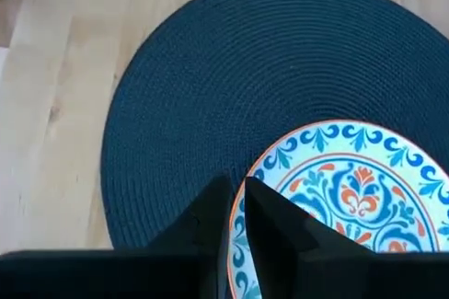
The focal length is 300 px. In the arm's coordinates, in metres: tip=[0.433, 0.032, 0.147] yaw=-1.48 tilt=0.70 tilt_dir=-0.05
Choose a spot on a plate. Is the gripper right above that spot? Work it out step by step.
Plate: at (349, 170)
Where the gripper would land: (204, 216)
Gap right in the image: about 0.123 m
Gap up in the image: about 0.037 m
Image right, in the arm's axes = (cos(yaw), sin(yaw)) = (cos(-1.48), sin(-1.48)) = (0.091, -0.996)
Image up, in the arm's axes = (-sin(yaw), cos(yaw)) = (0.996, 0.091)
Move = gap right * image right + gap up * image up = 0.123 * (0.091, -0.996) + 0.037 * (0.996, 0.091) = (0.048, -0.119) m
New position = tip + move = (0.433, 0.032) + (0.048, -0.119) = (0.481, -0.087) m
Length of the move = sqrt(0.048^2 + (-0.119)^2) = 0.128 m
Lined up (within 0.02 m)? 0.128 >= 0.02, so no
